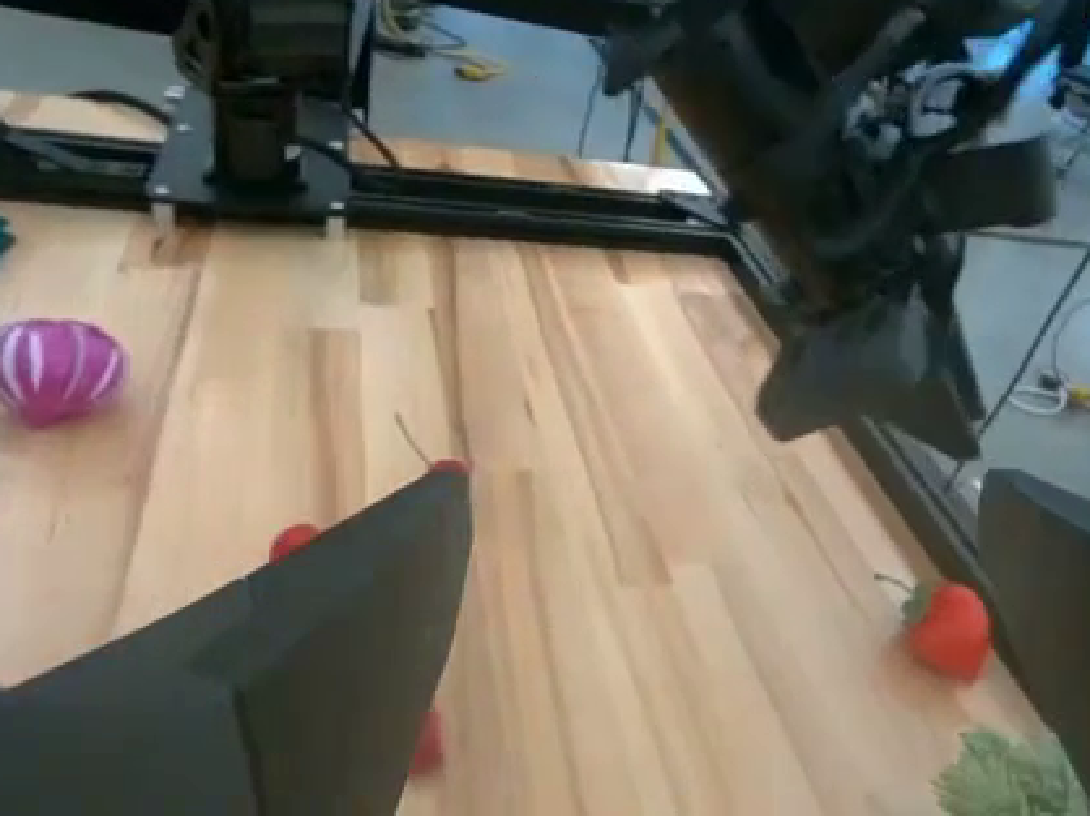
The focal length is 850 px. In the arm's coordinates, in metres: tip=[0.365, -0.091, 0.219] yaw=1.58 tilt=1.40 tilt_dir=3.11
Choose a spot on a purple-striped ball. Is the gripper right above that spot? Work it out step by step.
Purple-striped ball: pixel (53, 363)
Spot straight below the gripper: below the picture
Offset right in the picture ≈ -0.248 m
Offset up in the picture ≈ 0.232 m
Picture right, in the arm's axes = (cos(yaw), sin(yaw)) = (cos(1.58), sin(1.58)) = (-0.009, 1.000)
Picture up, in the arm's axes = (-sin(yaw), cos(yaw)) = (-1.000, -0.009)
Move = offset right · picture right + offset up · picture up = -0.248 · (-0.009, 1.000) + 0.232 · (-1.000, -0.009) = (-0.230, -0.250) m
Goal = tip + move = (0.365, -0.091) + (-0.230, -0.250) = (0.135, -0.341) m
Length of the move = √((-0.230)² + (-0.250)²) = 0.340 m
Lined up (within 0.02 m)? 0.340 ≥ 0.02, so no
